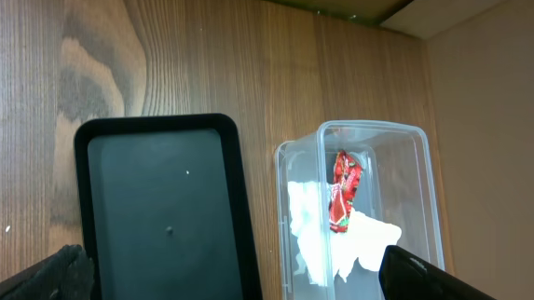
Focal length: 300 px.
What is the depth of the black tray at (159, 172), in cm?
35.8
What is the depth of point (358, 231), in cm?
44.9
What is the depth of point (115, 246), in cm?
34.7
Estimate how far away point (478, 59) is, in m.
0.513
